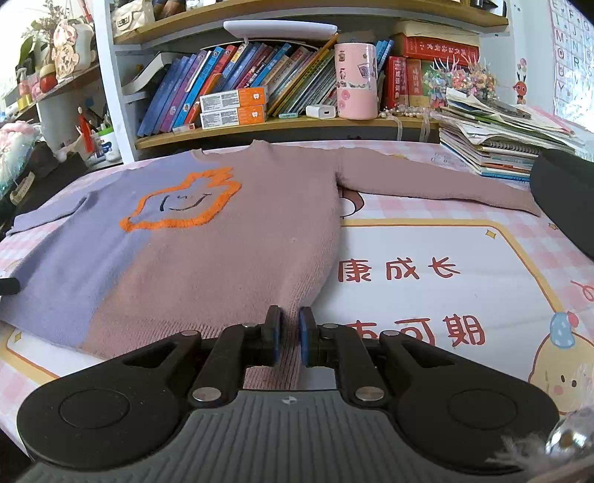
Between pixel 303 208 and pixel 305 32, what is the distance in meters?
0.40

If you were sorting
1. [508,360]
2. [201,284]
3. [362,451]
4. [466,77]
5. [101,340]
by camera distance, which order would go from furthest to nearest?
[466,77] → [201,284] → [101,340] → [508,360] → [362,451]

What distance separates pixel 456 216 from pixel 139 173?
20.14 inches

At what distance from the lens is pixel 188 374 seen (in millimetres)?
71

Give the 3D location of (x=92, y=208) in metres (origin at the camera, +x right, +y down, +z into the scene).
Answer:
(-0.309, -0.062, 0.358)

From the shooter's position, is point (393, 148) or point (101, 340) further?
point (393, 148)

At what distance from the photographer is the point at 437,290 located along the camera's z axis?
7.10 inches

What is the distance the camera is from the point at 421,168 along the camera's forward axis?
1.176 feet

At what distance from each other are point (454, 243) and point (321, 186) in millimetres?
161

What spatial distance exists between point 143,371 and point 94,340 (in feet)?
0.48

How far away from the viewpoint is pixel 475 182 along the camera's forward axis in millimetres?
313

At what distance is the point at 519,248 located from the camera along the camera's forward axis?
0.20 meters

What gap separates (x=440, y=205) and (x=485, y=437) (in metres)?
0.29

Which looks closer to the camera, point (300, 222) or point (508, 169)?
point (300, 222)

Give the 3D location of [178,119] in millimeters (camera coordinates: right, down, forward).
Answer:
(-276, -323, 608)

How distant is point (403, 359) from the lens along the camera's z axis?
2.75 inches

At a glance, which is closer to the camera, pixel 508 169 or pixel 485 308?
pixel 485 308

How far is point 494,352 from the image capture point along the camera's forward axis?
0.422ft

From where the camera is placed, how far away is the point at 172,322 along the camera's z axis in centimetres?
15.3

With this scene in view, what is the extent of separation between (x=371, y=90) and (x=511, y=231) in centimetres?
38.5

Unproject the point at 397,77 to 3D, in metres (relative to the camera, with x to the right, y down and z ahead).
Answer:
(0.246, -0.380, 0.499)

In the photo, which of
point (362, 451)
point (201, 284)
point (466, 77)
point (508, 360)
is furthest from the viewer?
point (466, 77)

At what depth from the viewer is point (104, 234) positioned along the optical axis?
0.28 meters
